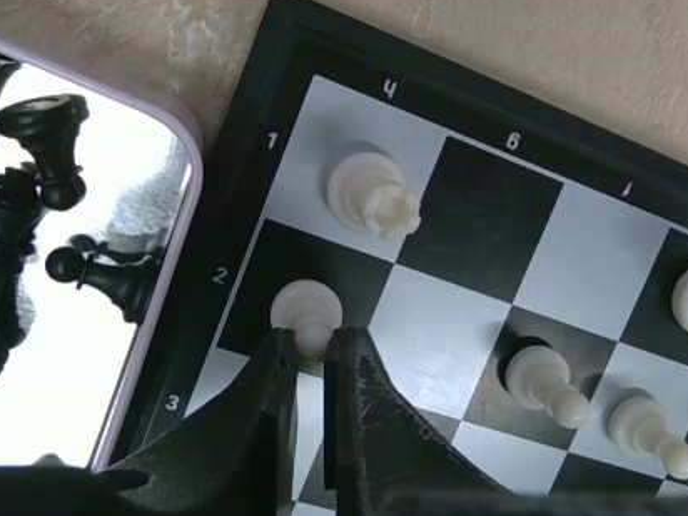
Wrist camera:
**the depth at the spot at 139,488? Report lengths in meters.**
Roughly 0.069 m.

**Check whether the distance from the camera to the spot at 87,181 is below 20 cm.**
Yes

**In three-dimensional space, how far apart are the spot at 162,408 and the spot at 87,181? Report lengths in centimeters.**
About 5.4 cm, straight-line.

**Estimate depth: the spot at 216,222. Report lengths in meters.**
Its depth is about 0.156 m.

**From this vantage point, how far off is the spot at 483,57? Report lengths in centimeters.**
It's 17.3 cm away.

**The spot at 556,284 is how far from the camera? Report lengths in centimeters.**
It's roughly 17.3 cm from the lens.

